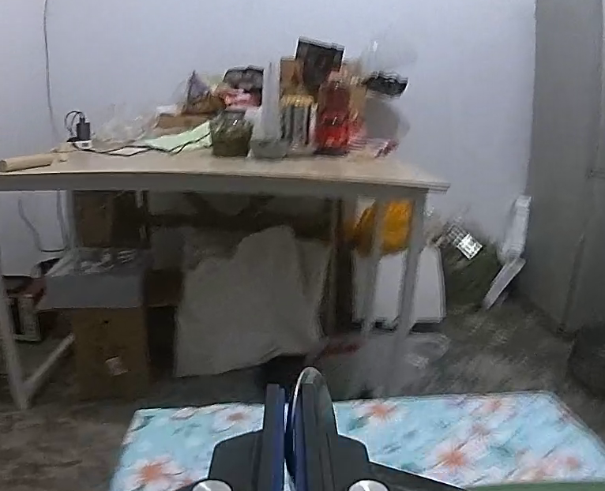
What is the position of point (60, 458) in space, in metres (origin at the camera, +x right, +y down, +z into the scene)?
(-0.635, 0.548, 1.068)

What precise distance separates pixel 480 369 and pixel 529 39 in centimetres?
167.7

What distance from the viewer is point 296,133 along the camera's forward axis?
145.0 centimetres

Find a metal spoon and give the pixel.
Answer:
(293,443)

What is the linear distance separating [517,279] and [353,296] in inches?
39.72

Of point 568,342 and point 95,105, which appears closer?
point 568,342

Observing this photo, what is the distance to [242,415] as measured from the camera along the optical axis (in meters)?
0.542

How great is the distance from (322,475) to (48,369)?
5.316 ft

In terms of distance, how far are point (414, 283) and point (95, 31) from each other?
6.696 feet

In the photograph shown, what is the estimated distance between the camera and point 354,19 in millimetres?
2144

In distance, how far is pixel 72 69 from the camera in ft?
7.207

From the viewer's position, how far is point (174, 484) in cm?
43.2

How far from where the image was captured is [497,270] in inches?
86.73

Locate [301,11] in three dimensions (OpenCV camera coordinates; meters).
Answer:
(0.000, -1.122, 2.135)

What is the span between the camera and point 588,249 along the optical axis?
5.933 feet

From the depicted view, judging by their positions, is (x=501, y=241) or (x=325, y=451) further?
(x=501, y=241)

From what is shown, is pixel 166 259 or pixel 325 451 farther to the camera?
pixel 166 259

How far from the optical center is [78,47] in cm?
217.1
